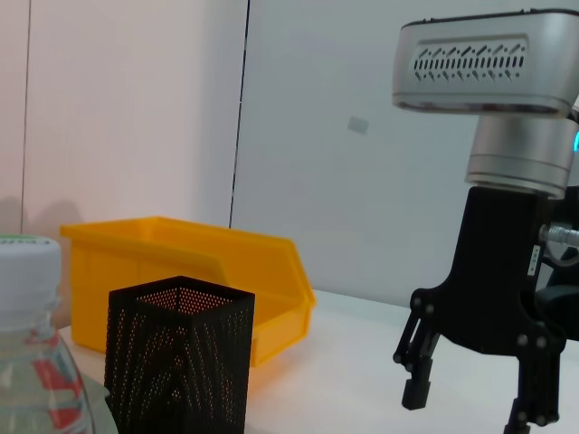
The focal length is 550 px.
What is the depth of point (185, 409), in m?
0.338
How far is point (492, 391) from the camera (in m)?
0.533
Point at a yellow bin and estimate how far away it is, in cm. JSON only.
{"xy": [115, 255], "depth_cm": 49.4}
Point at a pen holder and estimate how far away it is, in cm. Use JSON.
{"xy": [179, 330], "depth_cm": 33.3}
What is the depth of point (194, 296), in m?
0.417
